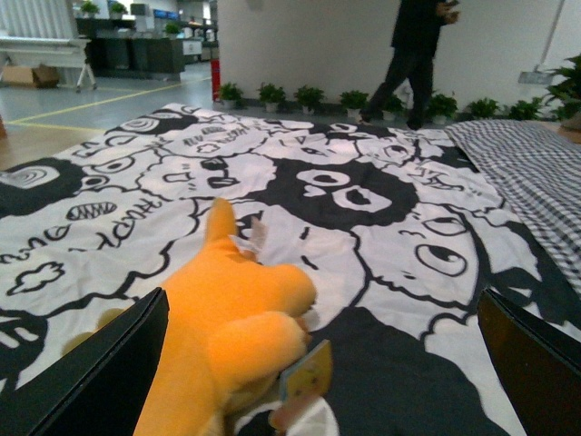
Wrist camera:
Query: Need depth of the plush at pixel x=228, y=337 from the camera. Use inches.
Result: 10.1
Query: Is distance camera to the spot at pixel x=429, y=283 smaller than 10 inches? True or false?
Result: False
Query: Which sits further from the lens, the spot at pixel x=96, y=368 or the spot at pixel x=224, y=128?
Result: spot at pixel x=224, y=128
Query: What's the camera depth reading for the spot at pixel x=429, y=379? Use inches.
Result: 13.7
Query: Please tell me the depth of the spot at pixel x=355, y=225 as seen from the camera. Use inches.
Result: 25.2
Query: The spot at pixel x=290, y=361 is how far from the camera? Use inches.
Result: 10.2
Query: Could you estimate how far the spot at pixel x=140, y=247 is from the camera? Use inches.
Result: 21.6
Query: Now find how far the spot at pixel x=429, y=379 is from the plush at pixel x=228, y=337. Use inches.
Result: 8.4
